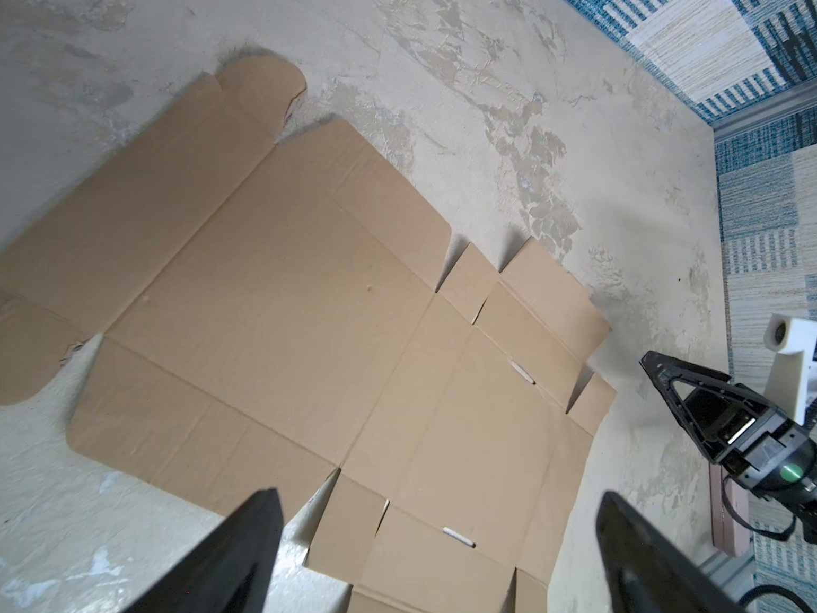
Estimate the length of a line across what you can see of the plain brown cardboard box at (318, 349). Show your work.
Real size: about 43.8 cm
Endpoints: (72, 193), (571, 509)
Size in pixels = sqrt((571 - 72)^2 + (509 - 193)^2) = 591 px
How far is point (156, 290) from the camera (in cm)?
19.4
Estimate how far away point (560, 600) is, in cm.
34.4
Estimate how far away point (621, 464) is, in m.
0.416
